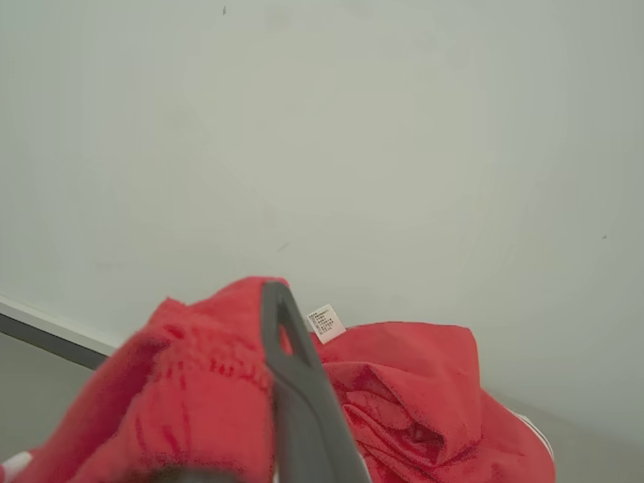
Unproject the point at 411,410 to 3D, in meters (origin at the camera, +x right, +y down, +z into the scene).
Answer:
(0.059, 0.112, 0.297)

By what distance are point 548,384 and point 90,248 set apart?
2.361 feet

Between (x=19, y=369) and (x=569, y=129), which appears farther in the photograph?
(x=19, y=369)

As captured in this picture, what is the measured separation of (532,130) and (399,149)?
6.14 inches

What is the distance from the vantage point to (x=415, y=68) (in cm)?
55.5

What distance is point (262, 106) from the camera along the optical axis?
572 millimetres

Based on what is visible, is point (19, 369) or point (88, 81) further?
point (19, 369)

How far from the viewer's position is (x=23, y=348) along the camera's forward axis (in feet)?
2.253

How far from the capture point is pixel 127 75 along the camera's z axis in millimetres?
560

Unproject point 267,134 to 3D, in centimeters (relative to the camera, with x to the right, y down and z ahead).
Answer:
(-7.0, -13.5, 58.4)

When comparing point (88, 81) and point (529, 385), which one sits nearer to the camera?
point (88, 81)

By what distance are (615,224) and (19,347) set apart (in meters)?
0.896

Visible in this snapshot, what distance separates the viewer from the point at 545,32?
535 millimetres

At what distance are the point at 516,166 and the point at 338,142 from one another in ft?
0.723

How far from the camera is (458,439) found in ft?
0.975

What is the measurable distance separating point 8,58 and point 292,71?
1.188ft

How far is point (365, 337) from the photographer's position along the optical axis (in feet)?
1.303

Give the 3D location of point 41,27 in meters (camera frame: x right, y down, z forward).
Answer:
(-0.343, -0.264, 0.541)

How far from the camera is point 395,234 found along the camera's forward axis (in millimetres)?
627

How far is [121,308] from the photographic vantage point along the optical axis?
26.60 inches

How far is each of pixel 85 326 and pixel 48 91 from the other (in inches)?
13.99
